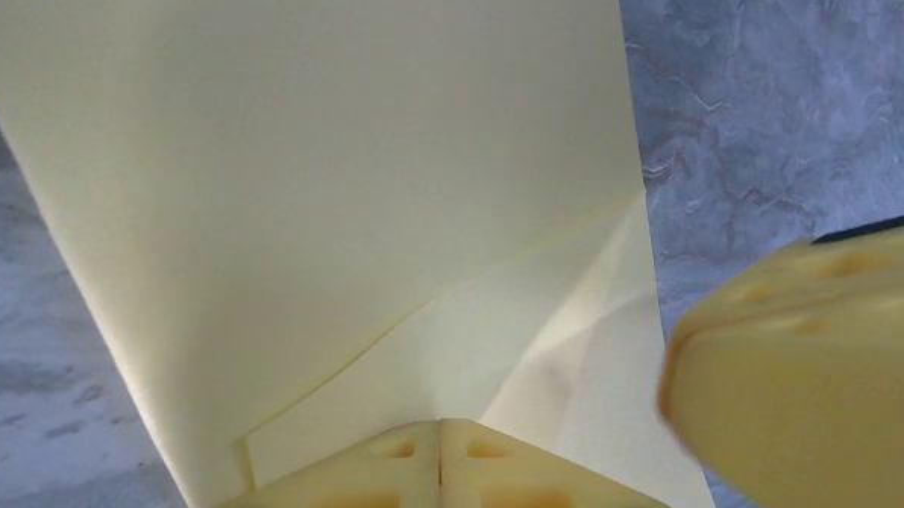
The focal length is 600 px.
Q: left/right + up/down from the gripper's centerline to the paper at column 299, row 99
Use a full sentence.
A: The planar move that aligns the end effector with the paper at column 299, row 99 is 0.017 m to the left and 0.055 m up.
